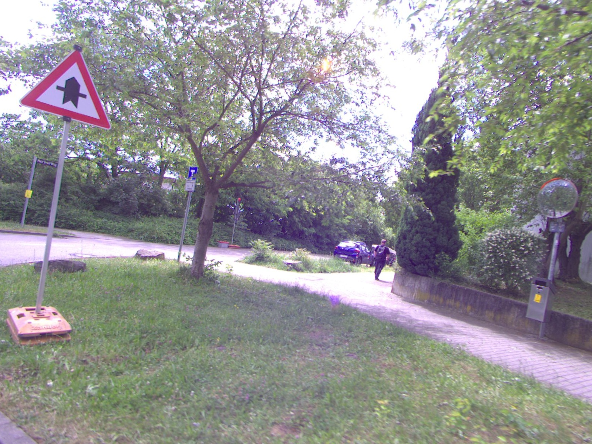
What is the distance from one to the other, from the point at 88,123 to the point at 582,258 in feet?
48.1

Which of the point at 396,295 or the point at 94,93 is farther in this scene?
the point at 396,295

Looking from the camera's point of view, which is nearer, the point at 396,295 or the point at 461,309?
the point at 461,309

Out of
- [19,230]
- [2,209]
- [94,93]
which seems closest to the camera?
[94,93]

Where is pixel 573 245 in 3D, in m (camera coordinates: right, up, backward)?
(8.63, -0.70, -10.82)

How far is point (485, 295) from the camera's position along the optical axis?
876 cm

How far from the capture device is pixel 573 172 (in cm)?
810

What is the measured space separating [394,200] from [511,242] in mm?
3720

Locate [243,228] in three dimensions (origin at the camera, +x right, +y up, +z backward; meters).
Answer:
(-3.40, -0.41, -24.11)

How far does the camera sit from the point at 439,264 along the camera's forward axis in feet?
34.1

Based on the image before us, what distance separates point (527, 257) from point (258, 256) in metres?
10.1

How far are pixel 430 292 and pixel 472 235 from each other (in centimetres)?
261

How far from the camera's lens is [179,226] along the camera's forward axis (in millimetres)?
20794

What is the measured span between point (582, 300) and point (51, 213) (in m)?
21.4

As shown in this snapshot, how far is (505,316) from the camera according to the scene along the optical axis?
26.9ft

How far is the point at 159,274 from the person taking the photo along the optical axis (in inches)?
320

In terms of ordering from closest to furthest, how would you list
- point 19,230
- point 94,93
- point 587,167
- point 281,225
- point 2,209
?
point 94,93, point 587,167, point 19,230, point 2,209, point 281,225

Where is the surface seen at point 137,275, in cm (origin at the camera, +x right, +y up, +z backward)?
(-333, -109, -791)

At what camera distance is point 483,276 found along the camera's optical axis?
985 centimetres

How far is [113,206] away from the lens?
21491mm

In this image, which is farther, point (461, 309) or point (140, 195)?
point (140, 195)

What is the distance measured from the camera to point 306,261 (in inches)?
598

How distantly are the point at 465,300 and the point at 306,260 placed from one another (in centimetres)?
721
